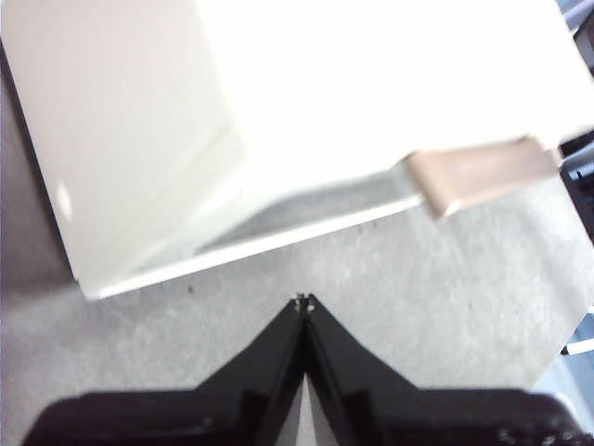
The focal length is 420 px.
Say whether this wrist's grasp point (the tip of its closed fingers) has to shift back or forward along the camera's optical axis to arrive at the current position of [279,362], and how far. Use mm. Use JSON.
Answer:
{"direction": "back", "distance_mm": 35}

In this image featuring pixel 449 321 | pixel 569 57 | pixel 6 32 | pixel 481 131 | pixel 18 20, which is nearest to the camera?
pixel 481 131

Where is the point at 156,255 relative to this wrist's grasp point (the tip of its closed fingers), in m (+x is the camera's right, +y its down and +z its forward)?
(-0.059, -0.017, 0.042)

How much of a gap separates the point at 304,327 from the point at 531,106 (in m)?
0.188

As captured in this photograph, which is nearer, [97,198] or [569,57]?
[97,198]

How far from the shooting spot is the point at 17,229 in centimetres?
24.5

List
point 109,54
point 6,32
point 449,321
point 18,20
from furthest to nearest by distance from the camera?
point 449,321 → point 6,32 → point 18,20 → point 109,54

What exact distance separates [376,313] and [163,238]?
28.9cm

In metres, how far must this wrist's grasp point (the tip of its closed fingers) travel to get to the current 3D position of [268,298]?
0.213

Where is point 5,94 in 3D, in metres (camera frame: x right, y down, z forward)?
(-0.188, -0.081, 0.265)

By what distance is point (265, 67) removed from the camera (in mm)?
106

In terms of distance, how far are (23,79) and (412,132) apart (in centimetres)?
20.9

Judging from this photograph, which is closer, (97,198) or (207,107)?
(207,107)

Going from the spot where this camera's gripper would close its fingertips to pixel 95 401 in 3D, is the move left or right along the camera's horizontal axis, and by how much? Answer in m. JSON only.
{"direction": "left", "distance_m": 0.028}

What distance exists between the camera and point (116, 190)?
6.38 inches

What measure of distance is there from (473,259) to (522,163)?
13.62 inches

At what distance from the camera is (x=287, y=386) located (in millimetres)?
91

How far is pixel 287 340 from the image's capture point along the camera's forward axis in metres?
0.098

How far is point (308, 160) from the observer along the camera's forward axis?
11.2cm

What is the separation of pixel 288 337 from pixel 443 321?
1.310ft

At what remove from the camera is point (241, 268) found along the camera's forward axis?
0.327 m

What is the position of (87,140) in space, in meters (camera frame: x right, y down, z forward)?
(-0.088, -0.034, 0.172)

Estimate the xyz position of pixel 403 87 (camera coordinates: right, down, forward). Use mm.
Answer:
(34, -46, 144)

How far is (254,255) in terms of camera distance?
338 mm

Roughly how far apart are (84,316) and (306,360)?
0.191 m

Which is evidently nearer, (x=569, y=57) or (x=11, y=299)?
(x=11, y=299)

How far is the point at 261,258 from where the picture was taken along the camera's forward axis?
34.1cm
